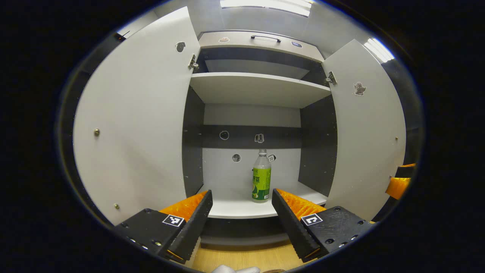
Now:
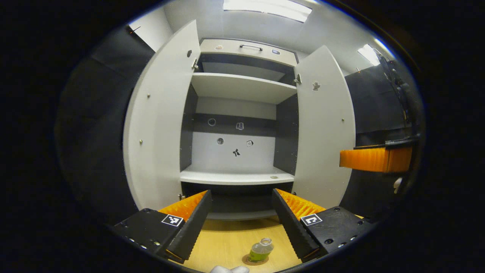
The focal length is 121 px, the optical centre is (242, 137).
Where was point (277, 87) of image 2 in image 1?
[303, 87]
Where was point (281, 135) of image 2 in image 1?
[308, 146]
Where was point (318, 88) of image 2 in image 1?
[363, 92]
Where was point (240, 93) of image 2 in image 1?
[257, 97]
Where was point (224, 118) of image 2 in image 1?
[239, 129]
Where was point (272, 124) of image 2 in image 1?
[297, 132]
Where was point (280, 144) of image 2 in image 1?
[307, 157]
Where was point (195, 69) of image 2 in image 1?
[195, 68]
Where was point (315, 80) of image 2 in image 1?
[355, 80]
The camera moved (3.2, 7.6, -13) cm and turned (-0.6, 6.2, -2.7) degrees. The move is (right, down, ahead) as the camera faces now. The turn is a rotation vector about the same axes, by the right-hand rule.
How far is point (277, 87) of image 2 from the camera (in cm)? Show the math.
In image 1: (303, 87)
Lens distortion: too large to triangulate
Depth ≈ 49.2 cm
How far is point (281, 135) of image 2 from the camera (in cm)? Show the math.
In image 1: (308, 146)
Lens distortion: too large to triangulate
Depth ≈ 66.1 cm
